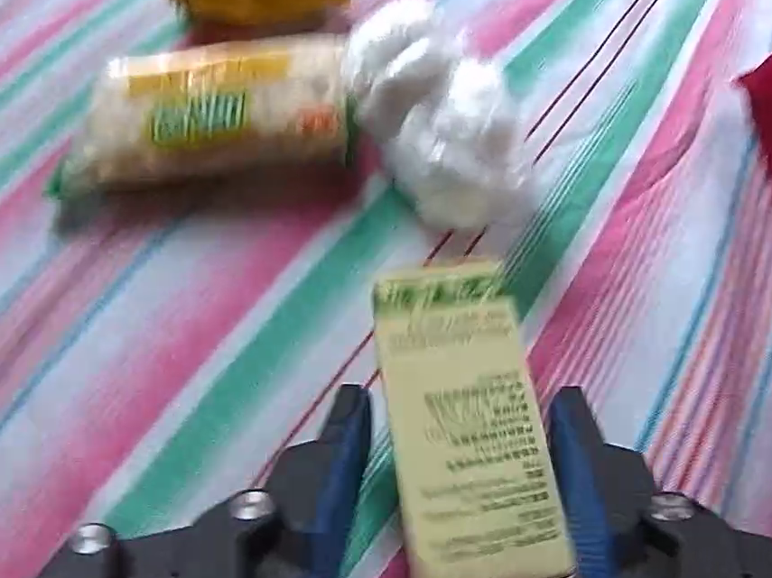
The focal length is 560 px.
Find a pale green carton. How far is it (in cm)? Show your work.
Location: (470, 436)
Edges: (391, 446), (541, 421)
Size in the image = sqrt((541 - 391)^2 + (446 - 421)^2) = 152 px
Physical size ≈ 3.1 cm
Distance from the camera = focal length * physical size / size in the image = 560 * 3.1 / 152 = 11.4 cm
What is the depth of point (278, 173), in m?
0.173
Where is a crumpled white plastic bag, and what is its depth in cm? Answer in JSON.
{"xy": [439, 112], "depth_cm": 15.3}
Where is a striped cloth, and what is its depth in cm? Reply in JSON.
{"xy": [10, 346], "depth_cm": 12.9}
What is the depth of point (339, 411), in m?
0.107
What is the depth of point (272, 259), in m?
0.158
